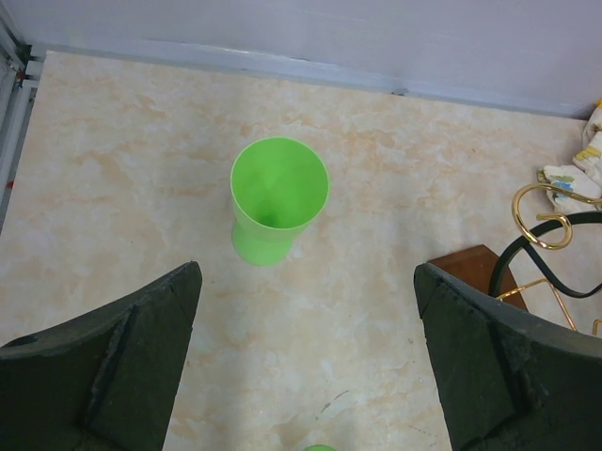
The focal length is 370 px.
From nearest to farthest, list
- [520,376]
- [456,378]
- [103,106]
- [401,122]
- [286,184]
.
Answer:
[520,376] < [456,378] < [286,184] < [103,106] < [401,122]

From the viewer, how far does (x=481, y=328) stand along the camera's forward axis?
0.304ft

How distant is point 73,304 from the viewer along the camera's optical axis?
15.47 inches

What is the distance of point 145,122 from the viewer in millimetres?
470

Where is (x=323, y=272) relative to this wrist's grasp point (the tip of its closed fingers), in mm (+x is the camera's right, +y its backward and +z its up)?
(21, -309, -38)

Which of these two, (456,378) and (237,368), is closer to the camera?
(456,378)

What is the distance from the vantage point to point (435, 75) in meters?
0.570

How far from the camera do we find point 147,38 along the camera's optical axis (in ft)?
1.630

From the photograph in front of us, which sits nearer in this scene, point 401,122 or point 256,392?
point 256,392

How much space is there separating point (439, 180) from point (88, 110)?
18.95 inches

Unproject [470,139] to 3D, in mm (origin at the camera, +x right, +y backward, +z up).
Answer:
(256, -567, 134)

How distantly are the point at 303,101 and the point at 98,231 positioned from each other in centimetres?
31.7

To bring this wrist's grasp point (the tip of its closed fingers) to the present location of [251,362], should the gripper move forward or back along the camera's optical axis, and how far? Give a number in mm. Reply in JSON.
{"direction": "forward", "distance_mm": 262}

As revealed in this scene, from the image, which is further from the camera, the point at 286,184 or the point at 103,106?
the point at 103,106

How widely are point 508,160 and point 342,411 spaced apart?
0.444 meters

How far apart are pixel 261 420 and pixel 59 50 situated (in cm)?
53.8

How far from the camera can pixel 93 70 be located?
0.477m

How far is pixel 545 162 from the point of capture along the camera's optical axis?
0.584m

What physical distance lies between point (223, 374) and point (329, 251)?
190 millimetres

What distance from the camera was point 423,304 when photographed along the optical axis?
13.8 centimetres

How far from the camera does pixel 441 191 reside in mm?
528

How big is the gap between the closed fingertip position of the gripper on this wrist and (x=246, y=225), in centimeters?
17.2

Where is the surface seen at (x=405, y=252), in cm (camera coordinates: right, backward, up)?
(13.3, -48.9, -3.5)

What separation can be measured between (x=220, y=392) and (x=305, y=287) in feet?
0.488

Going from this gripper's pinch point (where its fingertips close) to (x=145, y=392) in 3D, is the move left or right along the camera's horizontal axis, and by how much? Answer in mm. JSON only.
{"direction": "left", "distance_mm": 45}

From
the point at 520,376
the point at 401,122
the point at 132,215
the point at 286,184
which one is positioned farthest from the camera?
the point at 401,122

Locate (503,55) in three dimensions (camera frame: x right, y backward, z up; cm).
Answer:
(28.9, -53.0, 24.9)
